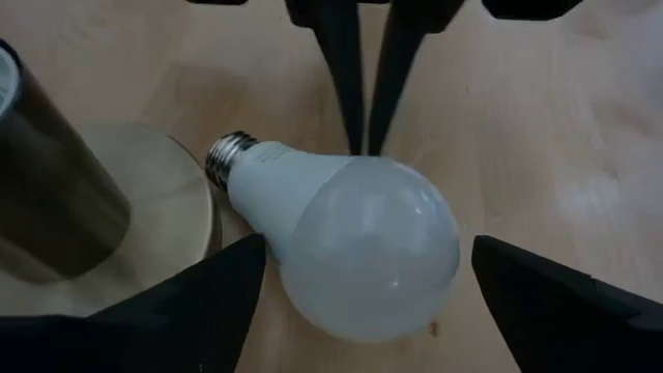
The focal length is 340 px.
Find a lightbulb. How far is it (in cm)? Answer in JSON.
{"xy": [350, 216], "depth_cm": 9.9}
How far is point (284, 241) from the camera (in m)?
0.10
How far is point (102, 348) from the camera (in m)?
0.04
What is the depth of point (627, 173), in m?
0.21
